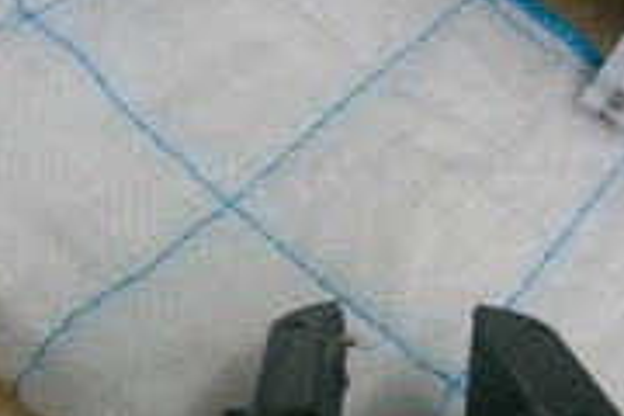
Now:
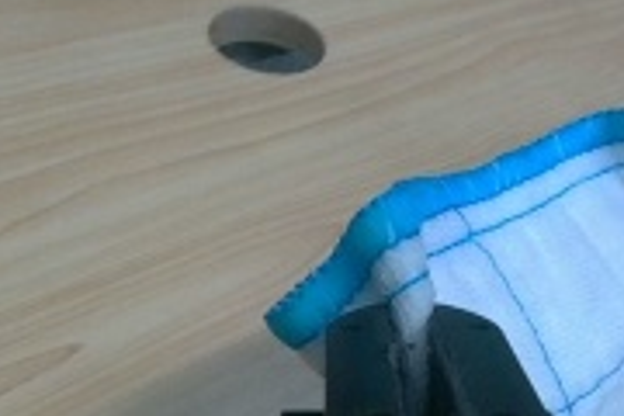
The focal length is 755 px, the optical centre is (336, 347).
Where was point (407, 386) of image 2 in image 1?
on the gripper
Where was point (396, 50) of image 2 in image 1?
out of view
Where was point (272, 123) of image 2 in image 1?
out of view
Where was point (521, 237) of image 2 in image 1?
moved
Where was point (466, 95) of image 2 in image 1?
out of view
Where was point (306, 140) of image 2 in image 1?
out of view
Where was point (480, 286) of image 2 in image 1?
moved
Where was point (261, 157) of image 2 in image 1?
out of view
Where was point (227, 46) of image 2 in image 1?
out of view
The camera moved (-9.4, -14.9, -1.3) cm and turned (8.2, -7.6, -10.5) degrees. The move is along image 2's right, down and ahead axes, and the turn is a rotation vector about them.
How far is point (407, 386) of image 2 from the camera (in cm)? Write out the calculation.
Same point in image 1: it moves with the camera, so can't triangulate
Estimated depth ≈ 9.7 cm
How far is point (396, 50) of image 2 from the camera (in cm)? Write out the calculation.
Same point in image 1: out of view, so can't triangulate
Estimated depth ≈ 33.3 cm
